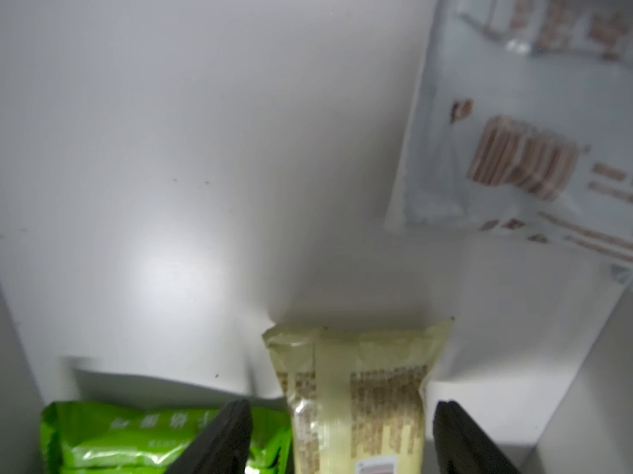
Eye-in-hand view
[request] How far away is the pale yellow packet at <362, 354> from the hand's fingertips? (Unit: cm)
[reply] 2.8
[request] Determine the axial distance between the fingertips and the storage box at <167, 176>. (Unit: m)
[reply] 0.008
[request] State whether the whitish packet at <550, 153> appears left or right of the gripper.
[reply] right
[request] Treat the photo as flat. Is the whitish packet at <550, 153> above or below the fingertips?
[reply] Above.
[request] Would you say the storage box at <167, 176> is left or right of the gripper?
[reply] left
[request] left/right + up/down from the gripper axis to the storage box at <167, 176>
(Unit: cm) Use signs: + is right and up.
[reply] -4.4, 7.1
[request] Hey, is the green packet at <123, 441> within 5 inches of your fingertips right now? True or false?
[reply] True.
